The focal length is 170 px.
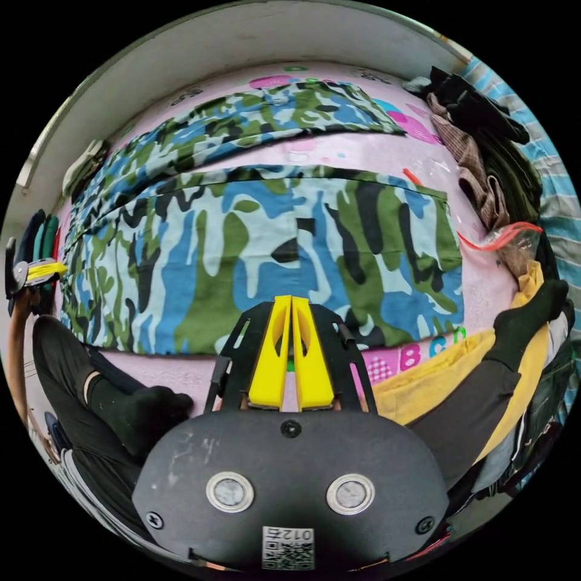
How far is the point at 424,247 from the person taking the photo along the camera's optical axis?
231mm

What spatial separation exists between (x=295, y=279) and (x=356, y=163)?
259mm

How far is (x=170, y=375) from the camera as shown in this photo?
0.230 m

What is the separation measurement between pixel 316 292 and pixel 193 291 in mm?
183

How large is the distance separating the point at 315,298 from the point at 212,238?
0.589 feet

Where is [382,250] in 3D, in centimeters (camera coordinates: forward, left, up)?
(22.9, -14.2, 6.7)

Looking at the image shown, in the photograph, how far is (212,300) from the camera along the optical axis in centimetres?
23.5

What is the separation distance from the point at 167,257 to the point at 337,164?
34.3cm

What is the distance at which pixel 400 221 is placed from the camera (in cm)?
23.2

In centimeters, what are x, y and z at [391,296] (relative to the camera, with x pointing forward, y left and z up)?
(22.3, -15.1, -0.1)

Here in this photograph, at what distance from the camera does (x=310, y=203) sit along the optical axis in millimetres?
239

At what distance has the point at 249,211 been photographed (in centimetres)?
24.2

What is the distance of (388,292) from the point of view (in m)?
0.224

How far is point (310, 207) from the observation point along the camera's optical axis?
0.238 metres

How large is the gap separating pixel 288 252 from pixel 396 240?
17.2 centimetres

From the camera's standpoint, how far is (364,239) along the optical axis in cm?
23.2

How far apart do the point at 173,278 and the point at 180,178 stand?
8.11 inches

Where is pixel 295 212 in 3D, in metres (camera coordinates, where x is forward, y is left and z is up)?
(0.239, -0.010, 0.125)
